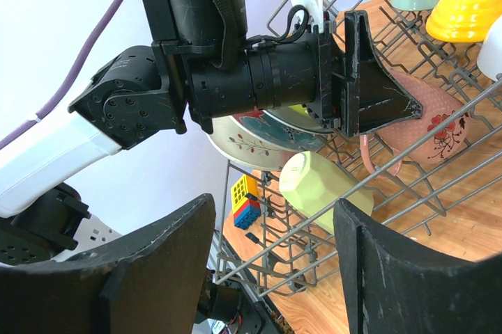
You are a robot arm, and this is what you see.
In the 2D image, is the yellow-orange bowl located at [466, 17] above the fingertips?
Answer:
yes
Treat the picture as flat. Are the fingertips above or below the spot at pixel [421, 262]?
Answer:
above
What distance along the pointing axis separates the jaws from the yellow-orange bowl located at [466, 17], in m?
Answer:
0.273 m
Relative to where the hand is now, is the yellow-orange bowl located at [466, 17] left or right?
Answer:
right
